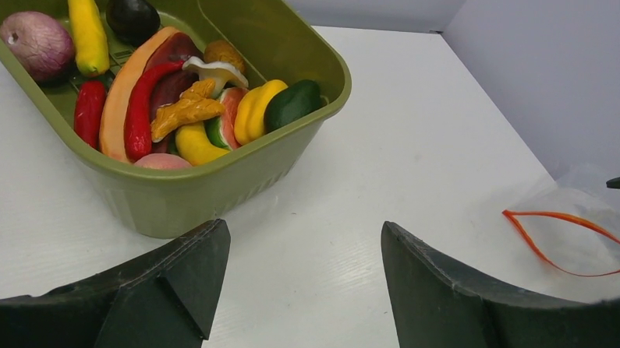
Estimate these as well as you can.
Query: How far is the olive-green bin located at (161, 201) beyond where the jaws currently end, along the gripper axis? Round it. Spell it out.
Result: Eight centimetres
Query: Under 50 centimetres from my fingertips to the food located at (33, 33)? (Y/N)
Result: Y
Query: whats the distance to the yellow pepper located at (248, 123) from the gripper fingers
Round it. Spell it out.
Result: Twenty-seven centimetres
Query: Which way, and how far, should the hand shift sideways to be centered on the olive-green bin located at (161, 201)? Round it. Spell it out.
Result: Left twelve centimetres
